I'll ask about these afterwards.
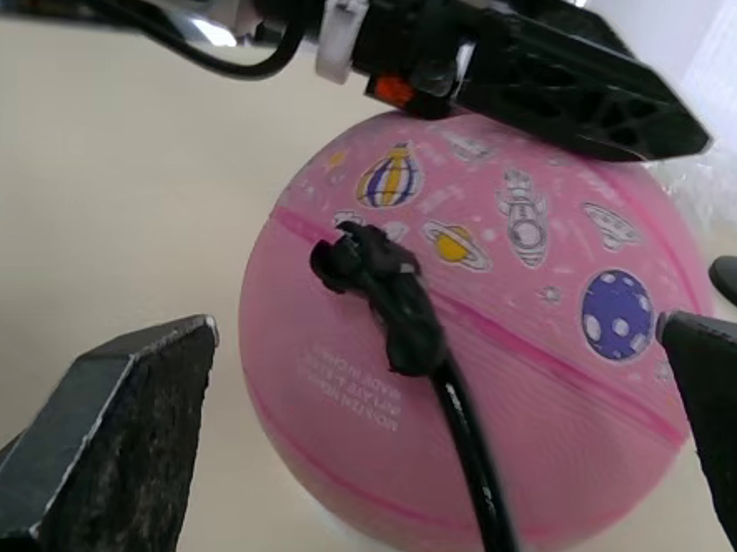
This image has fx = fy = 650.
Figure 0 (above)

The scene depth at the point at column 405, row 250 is 173mm.
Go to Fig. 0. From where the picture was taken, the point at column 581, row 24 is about 191mm away.
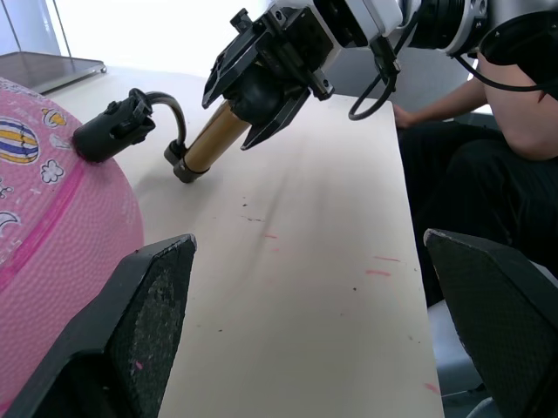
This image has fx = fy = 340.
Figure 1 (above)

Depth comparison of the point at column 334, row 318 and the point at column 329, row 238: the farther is the point at column 329, row 238.
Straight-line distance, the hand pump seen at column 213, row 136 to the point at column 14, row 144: 197mm.
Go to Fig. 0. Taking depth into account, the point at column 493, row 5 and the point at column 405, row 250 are 73mm apart.
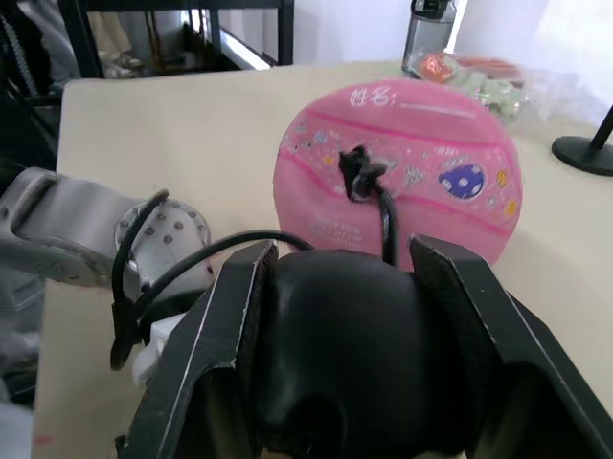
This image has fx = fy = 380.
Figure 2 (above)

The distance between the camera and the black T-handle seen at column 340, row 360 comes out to 64mm.
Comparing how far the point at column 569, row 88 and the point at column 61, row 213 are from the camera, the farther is the point at column 569, row 88.
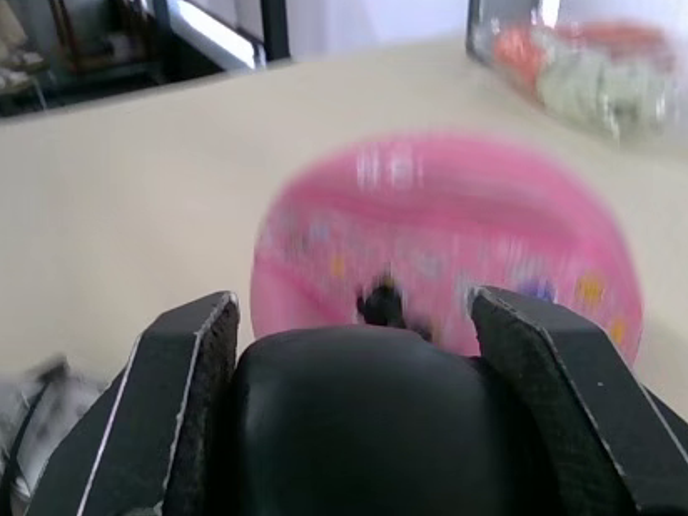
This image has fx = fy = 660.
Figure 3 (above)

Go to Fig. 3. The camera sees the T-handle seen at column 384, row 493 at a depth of 64mm.
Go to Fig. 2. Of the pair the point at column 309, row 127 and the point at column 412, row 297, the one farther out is the point at column 309, row 127.
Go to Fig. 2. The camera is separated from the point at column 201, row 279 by 231mm.
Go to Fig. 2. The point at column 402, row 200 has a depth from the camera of 212mm.
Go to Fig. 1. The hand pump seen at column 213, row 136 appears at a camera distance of 320mm.
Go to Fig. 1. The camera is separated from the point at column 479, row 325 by 78mm.
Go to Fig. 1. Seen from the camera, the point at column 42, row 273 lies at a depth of 120mm.
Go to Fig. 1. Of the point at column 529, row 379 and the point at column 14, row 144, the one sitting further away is the point at column 14, row 144.
